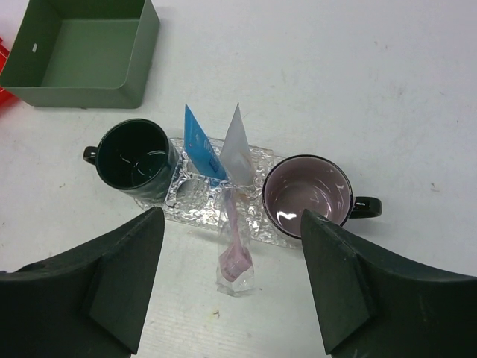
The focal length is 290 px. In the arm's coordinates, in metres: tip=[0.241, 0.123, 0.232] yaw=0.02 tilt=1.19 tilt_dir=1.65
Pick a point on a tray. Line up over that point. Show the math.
Tray: pixel (189, 204)
Going straight down, the gripper lands at: (259, 251)
Gap right in the image ≈ -0.069 m
Gap up in the image ≈ 0.043 m
Image right, in the arm's axes = (cos(yaw), sin(yaw)) = (cos(0.02), sin(0.02)) = (1.000, 0.020)
Image up, in the arm's axes = (-sin(yaw), cos(yaw)) = (-0.020, 1.000)
Move = gap right · image right + gap up · image up = -0.069 · (1.000, 0.020) + 0.043 · (-0.020, 1.000) = (-0.070, 0.042) m
Target = tip + move = (0.241, 0.123) + (-0.070, 0.042) = (0.171, 0.165) m
Length of the move = √((-0.070)² + 0.042²) = 0.082 m
Already lined up (within 0.02 m)? 0.082 ≥ 0.02, so no
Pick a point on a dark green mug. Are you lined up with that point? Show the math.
Dark green mug: pixel (135, 158)
Going straight down, the gripper lands at: (259, 251)
Gap right in the image ≈ -0.167 m
Gap up in the image ≈ 0.124 m
Image right, in the arm's axes = (cos(yaw), sin(yaw)) = (cos(0.02), sin(0.02)) = (1.000, 0.020)
Image up, in the arm's axes = (-sin(yaw), cos(yaw)) = (-0.020, 1.000)
Move = gap right · image right + gap up · image up = -0.167 · (1.000, 0.020) + 0.124 · (-0.020, 1.000) = (-0.169, 0.121) m
Target = tip + move = (0.241, 0.123) + (-0.169, 0.121) = (0.072, 0.244) m
Length of the move = √((-0.169)² + 0.121²) = 0.208 m
Lined up (within 0.02 m)? 0.208 ≥ 0.02, so no
